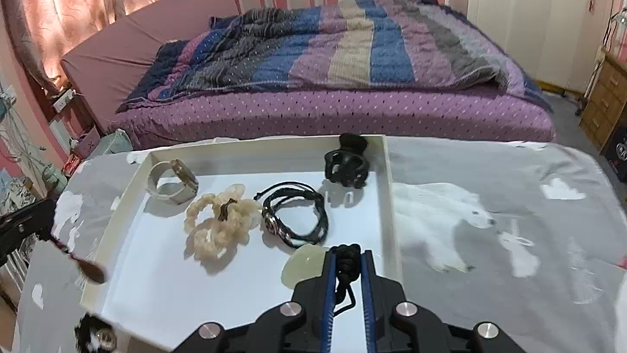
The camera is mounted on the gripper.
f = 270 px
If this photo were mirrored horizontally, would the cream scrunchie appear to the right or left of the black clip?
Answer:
right
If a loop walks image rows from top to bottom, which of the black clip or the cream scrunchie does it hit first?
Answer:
the black clip
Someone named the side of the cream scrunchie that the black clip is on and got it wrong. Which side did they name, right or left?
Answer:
left
